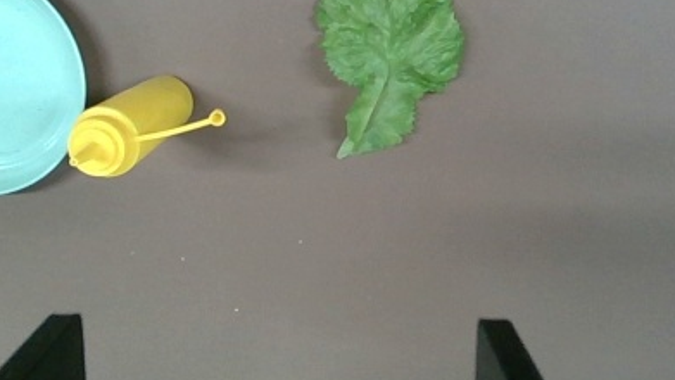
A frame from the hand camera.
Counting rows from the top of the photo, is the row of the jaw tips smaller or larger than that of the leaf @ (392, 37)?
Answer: larger
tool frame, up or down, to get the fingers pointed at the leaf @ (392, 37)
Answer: up
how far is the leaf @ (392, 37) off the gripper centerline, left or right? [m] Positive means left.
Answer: -0.064
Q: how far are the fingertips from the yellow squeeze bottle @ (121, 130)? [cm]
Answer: 29.5
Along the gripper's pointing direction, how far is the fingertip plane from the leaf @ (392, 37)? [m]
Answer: 0.383
